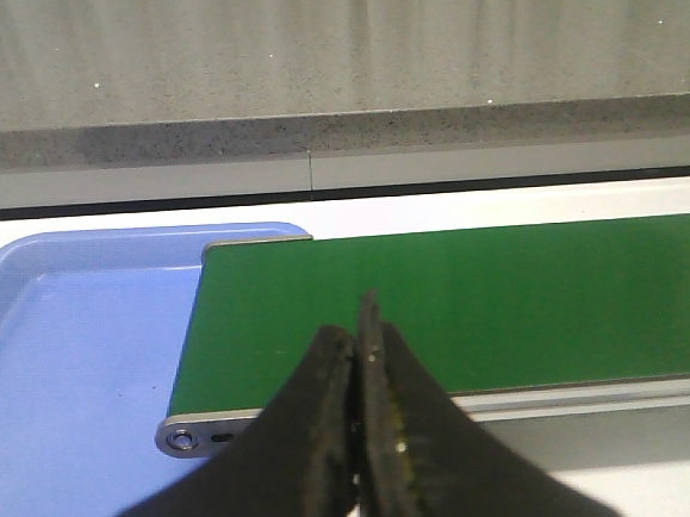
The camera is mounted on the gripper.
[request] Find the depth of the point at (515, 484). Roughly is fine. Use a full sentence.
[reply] Seen from the camera, the point at (515, 484) lies at a depth of 7 cm.
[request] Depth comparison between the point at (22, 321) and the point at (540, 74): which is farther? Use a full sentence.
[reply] Comparing how far the point at (22, 321) and the point at (540, 74) are from the camera, the farther is the point at (540, 74).
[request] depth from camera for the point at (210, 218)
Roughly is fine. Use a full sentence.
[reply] The z-distance from the camera to the point at (210, 218) is 57 cm.
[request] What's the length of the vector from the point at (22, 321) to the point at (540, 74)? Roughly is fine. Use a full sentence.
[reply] In the real scene, the point at (22, 321) and the point at (540, 74) are separated by 54 cm, point to point.
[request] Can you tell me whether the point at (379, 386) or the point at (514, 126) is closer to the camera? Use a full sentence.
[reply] Of the point at (514, 126) and the point at (379, 386), the one nearer the lens is the point at (379, 386).
